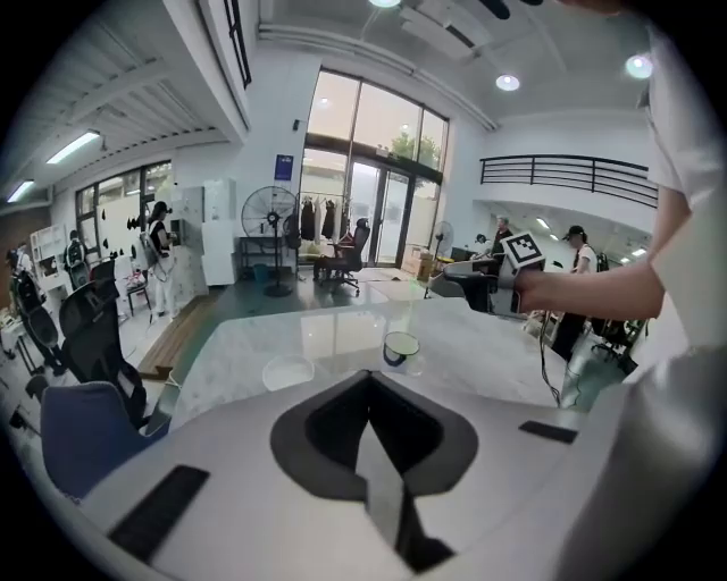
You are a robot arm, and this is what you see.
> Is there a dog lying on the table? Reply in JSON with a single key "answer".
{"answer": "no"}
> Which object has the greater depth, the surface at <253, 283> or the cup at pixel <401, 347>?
surface at <253, 283>
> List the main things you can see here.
Table, round dishes, gripper, arm, handheld device, office chairs, standing fan, people, glass doors, railing
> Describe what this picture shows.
A fisheye view over a pale, shiny table in a bright, high-ceilinged workspace, with a gripper in front, an arm reaching in from the right holding a device with a square marker, and people working in the background.
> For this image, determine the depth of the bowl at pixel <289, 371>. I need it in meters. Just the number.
0.31
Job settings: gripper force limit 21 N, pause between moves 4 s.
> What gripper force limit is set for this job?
The gripper force limit is set to 21 N.
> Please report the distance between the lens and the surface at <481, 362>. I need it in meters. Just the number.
0.42
